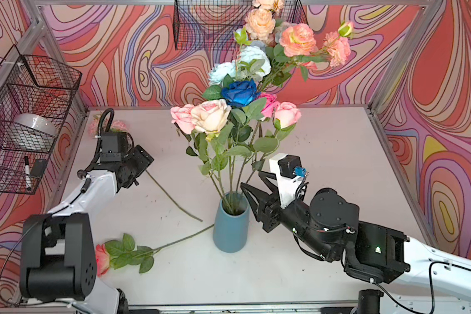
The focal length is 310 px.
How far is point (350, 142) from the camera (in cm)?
113.6
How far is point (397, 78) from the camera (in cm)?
114.8
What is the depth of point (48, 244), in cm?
48.5
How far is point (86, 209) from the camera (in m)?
0.504
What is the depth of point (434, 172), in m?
0.952
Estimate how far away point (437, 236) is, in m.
0.938
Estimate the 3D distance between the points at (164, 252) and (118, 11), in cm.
75.5
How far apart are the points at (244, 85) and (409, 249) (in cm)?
38.1
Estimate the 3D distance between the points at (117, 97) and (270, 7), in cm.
74.3
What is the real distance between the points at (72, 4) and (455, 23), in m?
1.132
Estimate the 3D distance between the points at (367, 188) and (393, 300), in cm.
44.4
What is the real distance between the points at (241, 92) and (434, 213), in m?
0.797
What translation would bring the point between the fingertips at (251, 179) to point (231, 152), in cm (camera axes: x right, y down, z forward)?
-4.1, -5.5, 0.9
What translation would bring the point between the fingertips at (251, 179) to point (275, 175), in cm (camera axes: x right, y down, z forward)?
3.1, -1.9, -10.1
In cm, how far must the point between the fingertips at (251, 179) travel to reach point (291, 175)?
13.6
